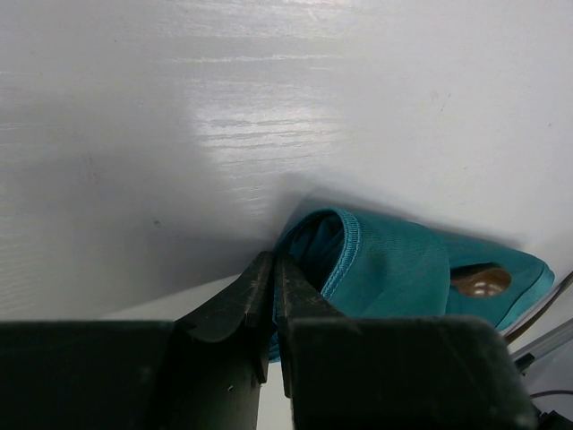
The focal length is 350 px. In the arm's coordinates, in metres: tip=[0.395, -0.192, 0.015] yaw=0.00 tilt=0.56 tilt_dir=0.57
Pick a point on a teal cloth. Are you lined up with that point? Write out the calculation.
Teal cloth: at (379, 266)
Where the gripper would land: (273, 255)
Error right in the picture: about 0.047 m
Error up in the picture: about -0.014 m
Picture right, in the arm's axes = (cos(yaw), sin(yaw)) = (cos(0.00), sin(0.00)) = (1.000, 0.000)
Picture up, in the arm's axes = (-sin(yaw), cos(yaw)) = (0.000, 1.000)
Move = error right * picture right + error up * picture up = 0.047 * (1.000, 0.000) + (-0.014) * (0.000, 1.000) = (0.047, -0.014) m
New position = tip + move = (0.395, -0.192) + (0.047, -0.014) = (0.442, -0.206) m
Length of the move = sqrt(0.047^2 + (-0.014)^2) = 0.049 m
Lined up (within 0.02 m)? 0.049 >= 0.02, so no
